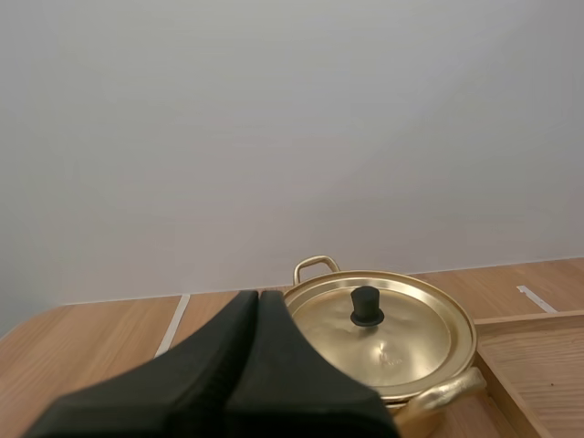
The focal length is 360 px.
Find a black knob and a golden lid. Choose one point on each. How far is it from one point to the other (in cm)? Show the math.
Black knob: pixel (368, 315), depth ≈ 29.0 cm
Golden lid: pixel (422, 342), depth ≈ 27.1 cm
Difference in the image plane ≈ 4.2 cm
Depth difference = 29.0 - 27.1 = 1.9 cm
Distance = sqrt(difference in the image plane^2 + depth difference^2) = sqrt(4.2^2 + 1.9^2) = 4.6 cm
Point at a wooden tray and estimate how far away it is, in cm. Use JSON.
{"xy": [530, 358], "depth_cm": 32.9}
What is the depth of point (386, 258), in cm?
50.5
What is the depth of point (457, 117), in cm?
44.2
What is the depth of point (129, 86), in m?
0.413
